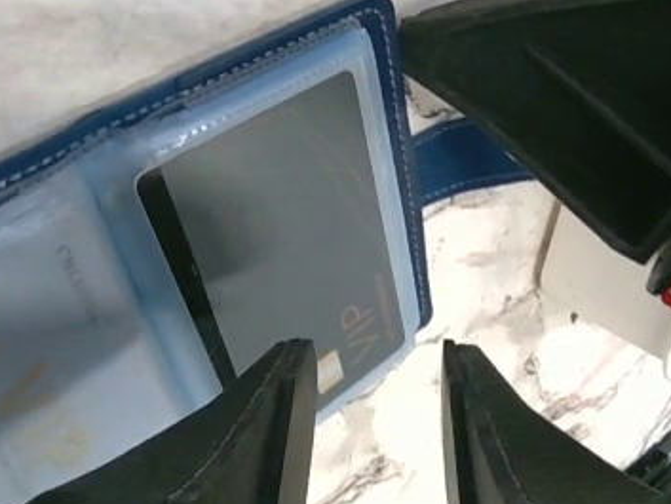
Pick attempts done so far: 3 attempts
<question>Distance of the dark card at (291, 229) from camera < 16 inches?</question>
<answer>Yes.</answer>
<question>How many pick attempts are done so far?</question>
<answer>3 pick attempts are done so far.</answer>
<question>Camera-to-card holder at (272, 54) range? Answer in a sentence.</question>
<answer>From the lens, the card holder at (272, 54) is about 6.3 inches away.</answer>
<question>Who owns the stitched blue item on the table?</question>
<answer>I can't tell who owns it from the photo.</answer>
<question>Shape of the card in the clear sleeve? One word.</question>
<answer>Rectangular</answer>
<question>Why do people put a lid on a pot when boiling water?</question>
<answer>The lid traps heat and steam, so the water boils faster.</answer>
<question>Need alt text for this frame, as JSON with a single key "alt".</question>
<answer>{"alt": "Open blue card holder with a dark VIP card in a clear sleeve, lying on a marble-patterned surface"}</answer>
